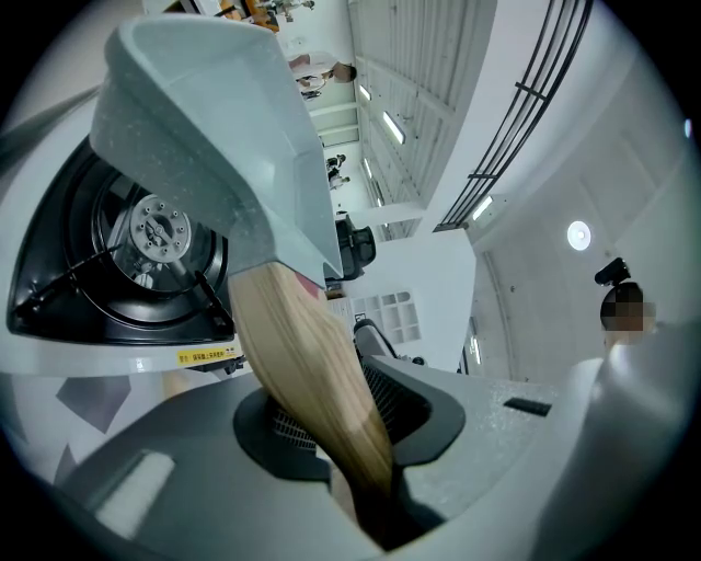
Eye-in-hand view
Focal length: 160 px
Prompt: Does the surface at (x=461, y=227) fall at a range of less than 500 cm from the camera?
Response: yes

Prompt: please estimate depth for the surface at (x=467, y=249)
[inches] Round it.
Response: ~130 in

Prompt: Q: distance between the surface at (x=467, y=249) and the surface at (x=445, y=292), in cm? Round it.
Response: ~122 cm

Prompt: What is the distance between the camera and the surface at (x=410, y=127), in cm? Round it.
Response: ~243 cm

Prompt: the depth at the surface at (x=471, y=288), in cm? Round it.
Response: ~310 cm

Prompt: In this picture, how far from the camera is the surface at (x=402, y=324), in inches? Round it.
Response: ~112 in

